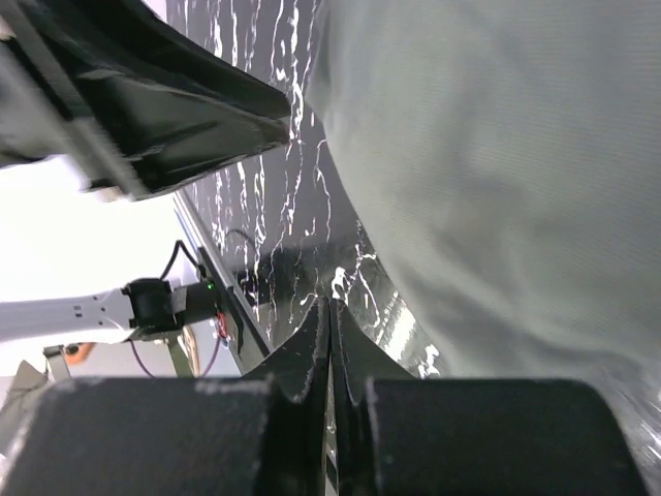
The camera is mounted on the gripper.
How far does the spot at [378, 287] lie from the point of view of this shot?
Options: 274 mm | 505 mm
274 mm
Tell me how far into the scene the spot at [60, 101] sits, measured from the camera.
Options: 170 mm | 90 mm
170 mm
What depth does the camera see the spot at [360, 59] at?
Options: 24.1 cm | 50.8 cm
24.1 cm
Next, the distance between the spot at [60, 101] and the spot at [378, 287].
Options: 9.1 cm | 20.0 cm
20.0 cm
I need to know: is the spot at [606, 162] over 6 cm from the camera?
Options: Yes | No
Yes
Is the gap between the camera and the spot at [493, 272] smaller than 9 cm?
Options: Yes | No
No
